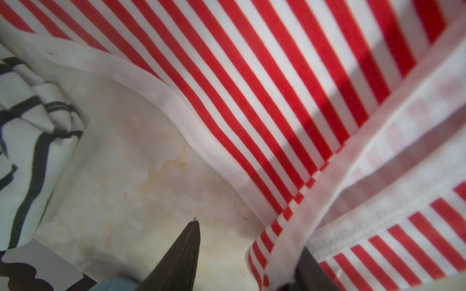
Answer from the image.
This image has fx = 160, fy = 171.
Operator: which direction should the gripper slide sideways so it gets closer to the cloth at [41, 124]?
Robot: Left.
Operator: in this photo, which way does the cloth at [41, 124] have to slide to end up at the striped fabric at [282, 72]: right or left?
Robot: Right.
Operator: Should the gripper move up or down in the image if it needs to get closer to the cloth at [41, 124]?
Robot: Up.
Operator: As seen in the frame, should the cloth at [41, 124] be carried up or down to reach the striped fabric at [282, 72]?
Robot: Up.
